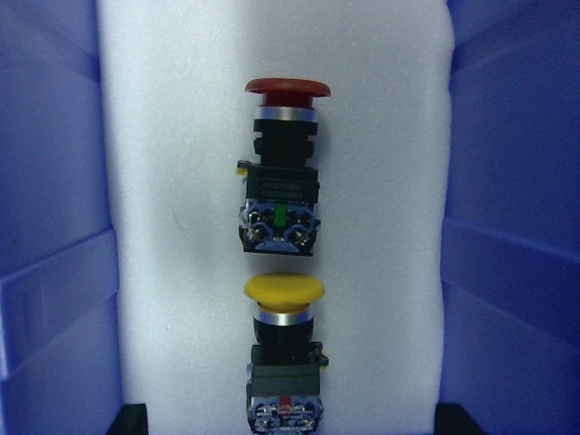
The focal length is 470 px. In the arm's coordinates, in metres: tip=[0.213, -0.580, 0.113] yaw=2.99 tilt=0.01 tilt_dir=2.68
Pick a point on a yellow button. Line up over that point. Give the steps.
Yellow button: at (281, 292)
Going straight down, the gripper lands at: (284, 350)
Gap right in the image: about 0.000 m
Gap up in the image: about 0.028 m
Image right, in the arm's axes = (cos(yaw), sin(yaw)) = (cos(2.99), sin(2.99)) = (-0.989, 0.151)
Image up, in the arm's axes = (-sin(yaw), cos(yaw)) = (-0.151, -0.989)
Move = gap right * image right + gap up * image up = 0.000 * (-0.989, 0.151) + 0.028 * (-0.151, -0.989) = (-0.004, -0.028) m
Goal = tip + move = (0.213, -0.580) + (-0.004, -0.028) = (0.209, -0.608) m
Length of the move = sqrt((-0.004)^2 + (-0.028)^2) = 0.028 m
Lined up before moving (within 0.02 m)? 0.028 >= 0.02, so no
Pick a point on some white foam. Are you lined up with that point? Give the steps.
White foam: at (180, 60)
Going straight down, the gripper lands at: (284, 350)
Gap right in the image: about -0.047 m
Gap up in the image: about 0.140 m
Image right, in the arm's axes = (cos(yaw), sin(yaw)) = (cos(2.99), sin(2.99)) = (-0.989, 0.151)
Image up, in the arm's axes = (-sin(yaw), cos(yaw)) = (-0.151, -0.989)
Move = gap right * image right + gap up * image up = -0.047 * (-0.989, 0.151) + 0.140 * (-0.151, -0.989) = (0.025, -0.146) m
Goal = tip + move = (0.213, -0.580) + (0.025, -0.146) = (0.238, -0.726) m
Length of the move = sqrt(0.025^2 + (-0.146)^2) = 0.148 m
Lined up (within 0.02 m)? 0.148 >= 0.02, so no
